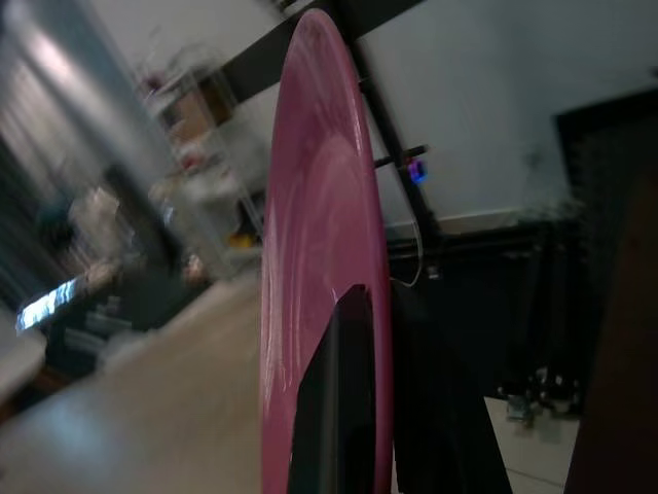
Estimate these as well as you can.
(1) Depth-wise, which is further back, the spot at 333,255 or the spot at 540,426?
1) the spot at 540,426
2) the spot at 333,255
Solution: 1
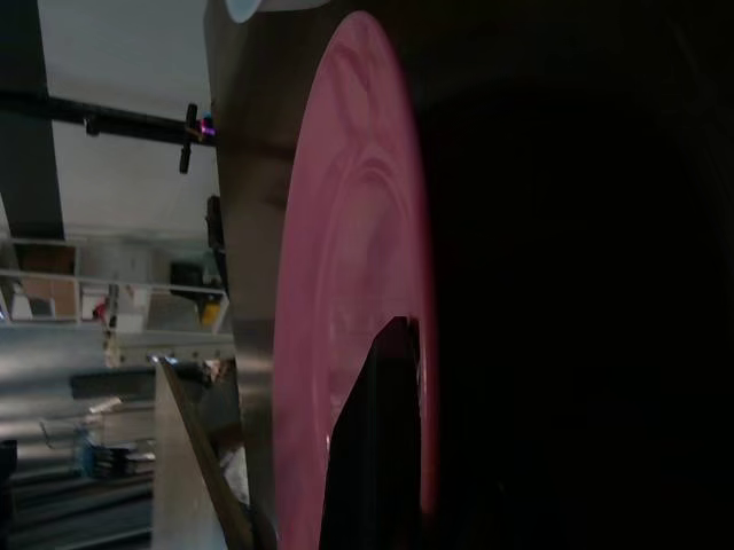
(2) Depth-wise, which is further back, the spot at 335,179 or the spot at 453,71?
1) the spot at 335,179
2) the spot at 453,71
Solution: 1
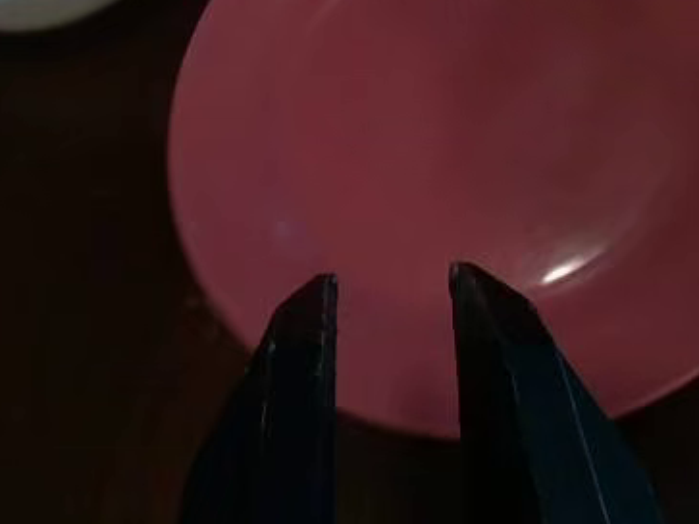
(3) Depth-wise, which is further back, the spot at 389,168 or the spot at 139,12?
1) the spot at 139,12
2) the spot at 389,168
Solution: 1
